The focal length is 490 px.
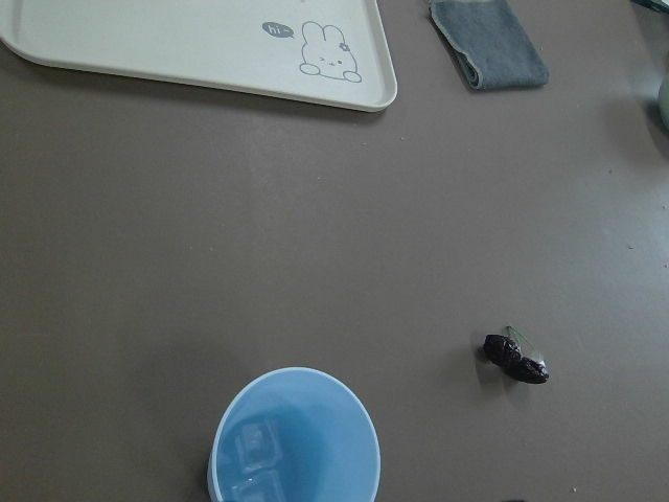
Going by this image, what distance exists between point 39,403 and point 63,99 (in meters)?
0.19

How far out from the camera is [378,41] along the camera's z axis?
0.46 m

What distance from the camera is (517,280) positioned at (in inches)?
16.69

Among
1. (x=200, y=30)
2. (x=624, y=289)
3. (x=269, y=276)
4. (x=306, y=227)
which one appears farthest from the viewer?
(x=624, y=289)

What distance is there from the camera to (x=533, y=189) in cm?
48.0

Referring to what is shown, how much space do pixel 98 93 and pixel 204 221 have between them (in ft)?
0.37

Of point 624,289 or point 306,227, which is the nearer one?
point 306,227

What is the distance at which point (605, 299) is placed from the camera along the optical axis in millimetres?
461

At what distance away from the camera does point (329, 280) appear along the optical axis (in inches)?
13.71

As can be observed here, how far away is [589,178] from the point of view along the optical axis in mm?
526

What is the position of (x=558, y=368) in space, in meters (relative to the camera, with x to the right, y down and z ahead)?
(0.186, 0.095, 0.404)

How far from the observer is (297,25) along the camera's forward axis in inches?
17.05

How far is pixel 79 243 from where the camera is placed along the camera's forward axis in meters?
0.29

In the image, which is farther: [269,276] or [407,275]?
[407,275]

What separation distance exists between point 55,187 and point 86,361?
0.356 feet

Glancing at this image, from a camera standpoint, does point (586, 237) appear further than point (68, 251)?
Yes

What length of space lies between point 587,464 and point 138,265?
36.4 centimetres

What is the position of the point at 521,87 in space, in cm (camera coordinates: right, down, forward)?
(20.6, -18.5, 53.9)

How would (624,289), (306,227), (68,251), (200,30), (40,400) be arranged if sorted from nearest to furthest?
(40,400)
(68,251)
(306,227)
(200,30)
(624,289)

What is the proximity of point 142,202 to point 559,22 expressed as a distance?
59.2 centimetres

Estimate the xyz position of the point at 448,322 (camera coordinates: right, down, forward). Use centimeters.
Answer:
(8.8, 5.3, 37.6)

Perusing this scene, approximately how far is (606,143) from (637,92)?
14.8 centimetres

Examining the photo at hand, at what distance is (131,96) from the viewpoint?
34.0cm
